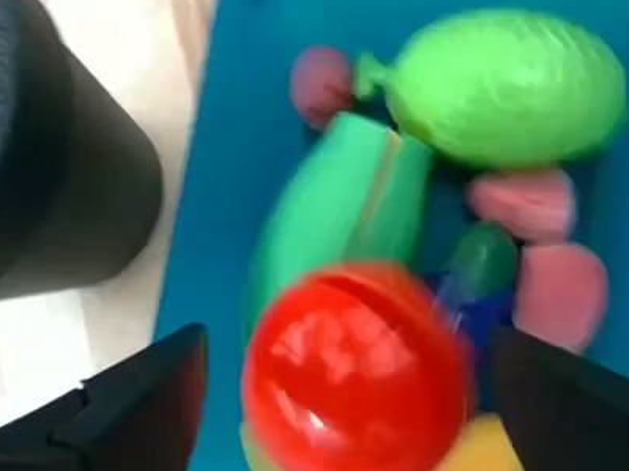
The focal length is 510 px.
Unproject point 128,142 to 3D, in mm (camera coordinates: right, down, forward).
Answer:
(-70, -35, 192)

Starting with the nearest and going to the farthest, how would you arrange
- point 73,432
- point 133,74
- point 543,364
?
point 73,432, point 543,364, point 133,74

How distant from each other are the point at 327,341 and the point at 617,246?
0.116 m

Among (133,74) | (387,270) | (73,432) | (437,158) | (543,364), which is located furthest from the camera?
(133,74)

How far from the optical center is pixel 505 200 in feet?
0.517

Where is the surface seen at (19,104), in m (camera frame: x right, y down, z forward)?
(-0.074, -0.033, 0.127)

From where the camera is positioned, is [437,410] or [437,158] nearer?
[437,410]

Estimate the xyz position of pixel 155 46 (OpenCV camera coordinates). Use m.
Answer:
(-0.077, -0.091, 0.248)

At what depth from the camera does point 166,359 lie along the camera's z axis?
8.4cm

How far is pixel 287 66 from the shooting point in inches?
7.69

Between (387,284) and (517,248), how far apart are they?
6.4cm

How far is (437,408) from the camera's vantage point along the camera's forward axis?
10.5 cm

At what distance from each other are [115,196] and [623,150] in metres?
0.175

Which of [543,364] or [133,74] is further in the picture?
[133,74]

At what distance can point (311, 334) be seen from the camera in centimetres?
10.9

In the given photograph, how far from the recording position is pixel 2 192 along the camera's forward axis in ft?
0.410

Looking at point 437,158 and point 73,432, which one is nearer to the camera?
point 73,432

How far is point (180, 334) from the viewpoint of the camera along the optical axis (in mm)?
98

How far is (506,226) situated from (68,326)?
0.197 meters

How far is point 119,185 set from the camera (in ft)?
0.598

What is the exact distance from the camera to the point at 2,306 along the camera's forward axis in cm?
24.9

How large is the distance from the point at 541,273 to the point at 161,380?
11.9 centimetres

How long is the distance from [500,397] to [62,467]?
0.079m
